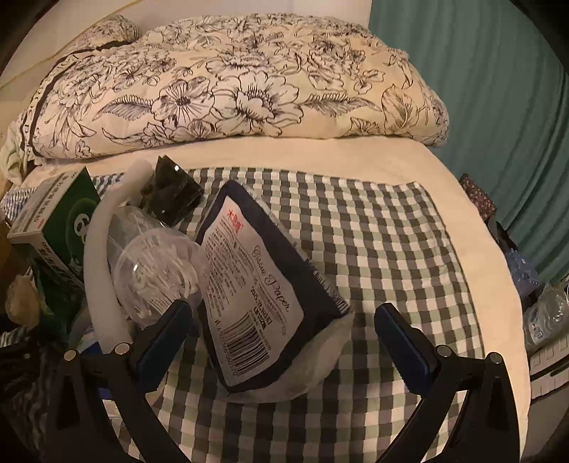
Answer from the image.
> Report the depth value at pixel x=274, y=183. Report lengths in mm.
~229 millimeters
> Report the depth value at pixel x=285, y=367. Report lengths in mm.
~83 millimeters
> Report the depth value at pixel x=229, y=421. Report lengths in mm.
~95 millimeters
